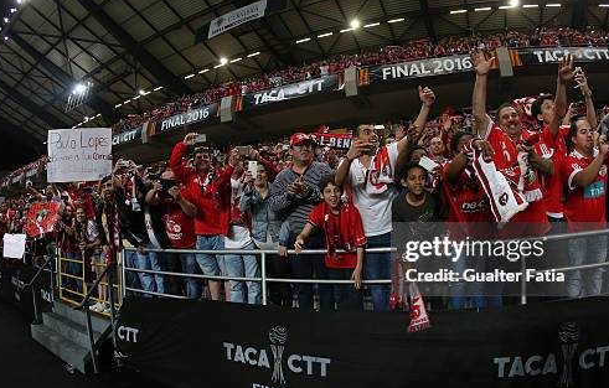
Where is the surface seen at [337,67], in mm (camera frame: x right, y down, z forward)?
(1295, -4869, 16714)

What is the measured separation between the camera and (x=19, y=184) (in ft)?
117

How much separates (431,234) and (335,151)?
5.49 m

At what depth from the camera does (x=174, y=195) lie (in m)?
4.56

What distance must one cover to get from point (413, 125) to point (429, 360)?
1.60m

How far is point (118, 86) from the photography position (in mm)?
25107

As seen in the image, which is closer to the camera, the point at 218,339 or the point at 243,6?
the point at 218,339

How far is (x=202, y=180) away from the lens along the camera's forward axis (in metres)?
4.89

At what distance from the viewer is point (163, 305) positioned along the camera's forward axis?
14.8ft

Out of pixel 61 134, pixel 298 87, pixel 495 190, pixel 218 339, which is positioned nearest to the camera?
pixel 495 190

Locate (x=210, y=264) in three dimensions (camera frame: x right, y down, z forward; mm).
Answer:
(-966, 725, 4605)

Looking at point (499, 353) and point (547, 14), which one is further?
point (547, 14)

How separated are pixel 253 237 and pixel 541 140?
2.80 m

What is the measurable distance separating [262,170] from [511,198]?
8.23 feet

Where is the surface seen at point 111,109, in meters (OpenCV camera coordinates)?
(-11.93, -5.23, 27.53)

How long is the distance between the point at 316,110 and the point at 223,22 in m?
4.96

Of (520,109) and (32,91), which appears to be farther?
(32,91)

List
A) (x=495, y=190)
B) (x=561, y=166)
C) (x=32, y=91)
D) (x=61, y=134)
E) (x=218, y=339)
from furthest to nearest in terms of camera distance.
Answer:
(x=32, y=91), (x=61, y=134), (x=218, y=339), (x=561, y=166), (x=495, y=190)

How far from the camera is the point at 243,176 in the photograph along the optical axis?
4.50 m

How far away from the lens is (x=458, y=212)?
3182mm

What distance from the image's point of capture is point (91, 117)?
3004 cm

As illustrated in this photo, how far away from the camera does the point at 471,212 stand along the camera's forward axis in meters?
3.15

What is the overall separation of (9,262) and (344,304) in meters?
9.24
